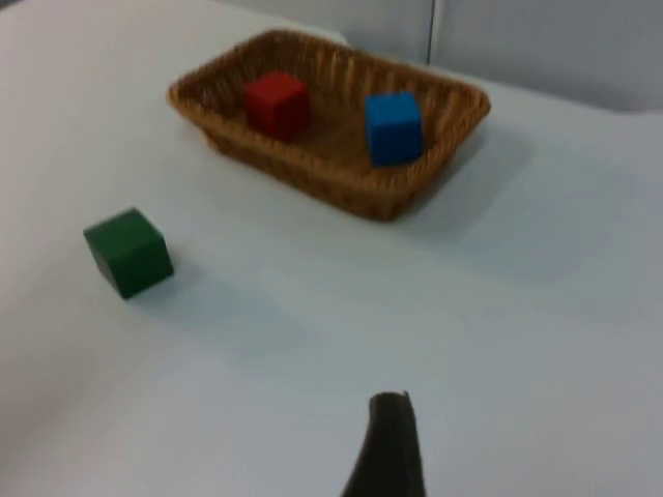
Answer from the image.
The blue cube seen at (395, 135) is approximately 0.054 metres in width.
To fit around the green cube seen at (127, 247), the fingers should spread 0.061 metres.
